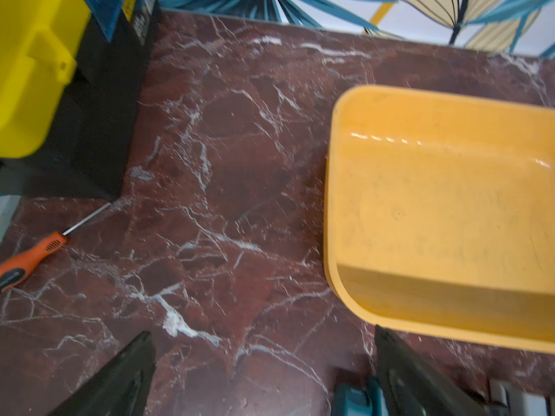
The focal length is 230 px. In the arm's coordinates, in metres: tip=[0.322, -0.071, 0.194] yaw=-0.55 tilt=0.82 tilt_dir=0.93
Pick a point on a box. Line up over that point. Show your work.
Box: at (455, 215)
Spot straight below the gripper: (250, 313)
Offset right in the picture ≈ 0.266 m
Offset up in the picture ≈ 0.109 m
Picture right, in the arm's axes = (cos(yaw), sin(yaw)) = (cos(-0.55), sin(-0.55)) = (0.853, -0.523)
Picture up, in the arm's axes = (-sin(yaw), cos(yaw)) = (0.523, 0.853)
Move = offset right × picture right + offset up × picture up = 0.266 × (0.853, -0.523) + 0.109 × (0.523, 0.853) = (0.284, -0.046) m
Goal = tip + move = (0.322, -0.071) + (0.284, -0.046) = (0.606, -0.117) m
Distance to move = √(0.284² + (-0.046)²) = 0.288 m
Lined up already (within 0.02 m)? 0.288 ≥ 0.02, so no
